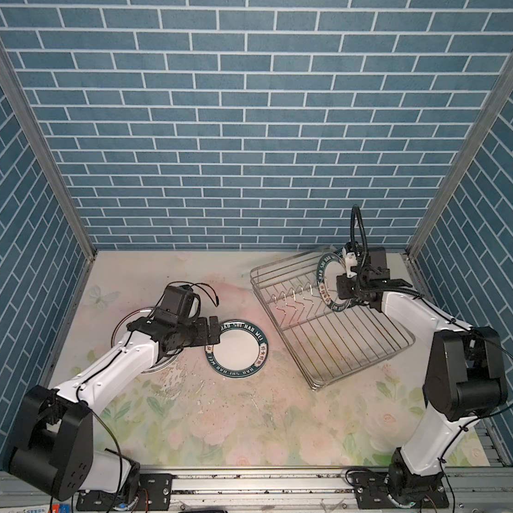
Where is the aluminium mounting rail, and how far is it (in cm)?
(474, 491), 76.8 cm
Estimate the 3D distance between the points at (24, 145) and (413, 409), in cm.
124.1
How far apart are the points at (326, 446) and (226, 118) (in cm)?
87.1
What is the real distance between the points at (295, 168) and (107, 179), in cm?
57.3
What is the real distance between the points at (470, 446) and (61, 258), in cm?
126.0
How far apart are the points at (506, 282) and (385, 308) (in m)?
0.399
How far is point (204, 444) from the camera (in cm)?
82.1
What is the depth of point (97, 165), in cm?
100.6
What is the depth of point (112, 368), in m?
0.512
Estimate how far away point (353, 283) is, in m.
0.841
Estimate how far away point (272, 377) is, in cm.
92.9
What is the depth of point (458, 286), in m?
1.025
